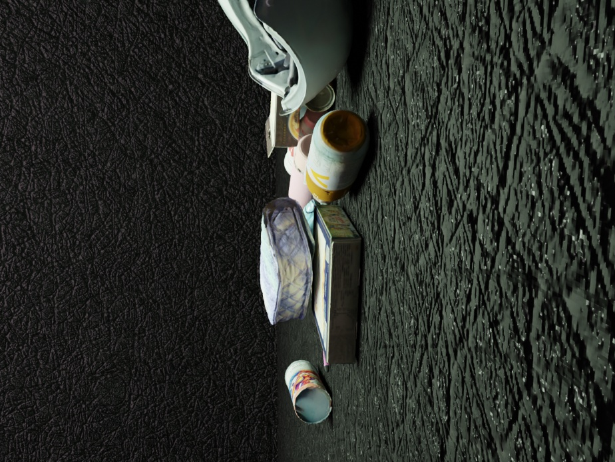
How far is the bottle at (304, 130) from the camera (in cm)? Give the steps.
Opposite edges: (313, 111), (292, 174)
Real size across the view ≈ 12.3 cm
Size in the image = √((313 − 292)² + (174 − 111)²) = 66 px
Focal length ≈ 610 px
Distance = focal length × real size ÷ size in the image = 610 × 12.3 ÷ 66 = 113.7 cm
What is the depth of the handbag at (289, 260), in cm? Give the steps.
Opposite edges: (286, 197), (286, 321)
Real size across the view ≈ 19.4 cm
Size in the image = 321 − 197 = 124 px
Distance = focal length × real size ÷ size in the image = 610 × 19.4 ÷ 124 = 95.4 cm
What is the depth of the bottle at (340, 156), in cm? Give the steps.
Opposite edges: (346, 110), (327, 202)
Real size across the view ≈ 12.1 cm
Size in the image = √((346 − 327)² + (202 − 110)²) = 94 px
Distance = focal length × real size ÷ size in the image = 610 × 12.1 ÷ 94 = 78.5 cm
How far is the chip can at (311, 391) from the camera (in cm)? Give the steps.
Opposite edges: (298, 360), (319, 423)
Real size across the view ≈ 12.9 cm
Size in the image = √((319 − 298)² + (423 − 360)²) = 66 px
Distance = focal length × real size ÷ size in the image = 610 × 12.9 ÷ 66 = 119.2 cm
